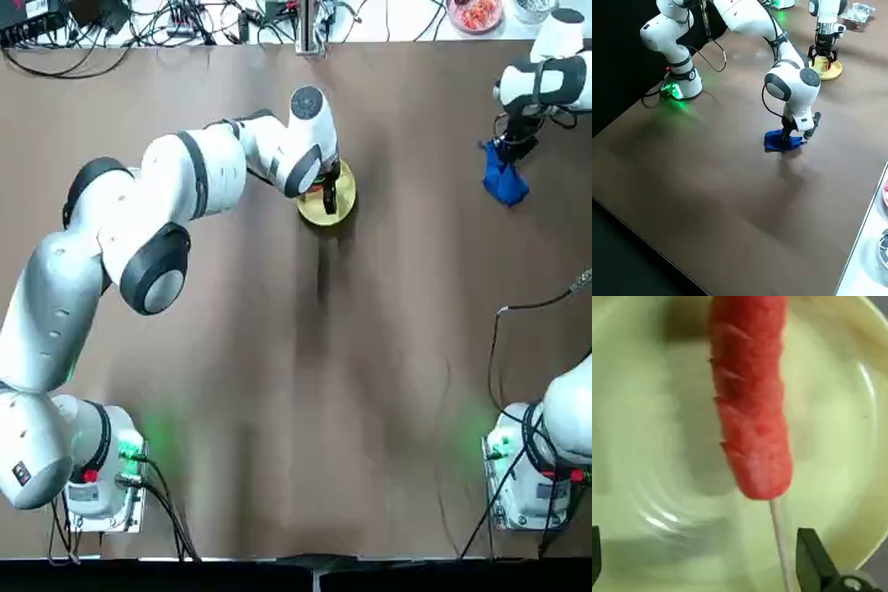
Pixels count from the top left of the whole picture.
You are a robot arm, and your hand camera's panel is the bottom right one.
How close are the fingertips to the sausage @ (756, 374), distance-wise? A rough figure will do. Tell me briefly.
8 cm from the fingertips.
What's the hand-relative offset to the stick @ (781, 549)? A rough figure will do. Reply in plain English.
4 cm right, 1 cm down and 2 cm forward in the gripper frame.
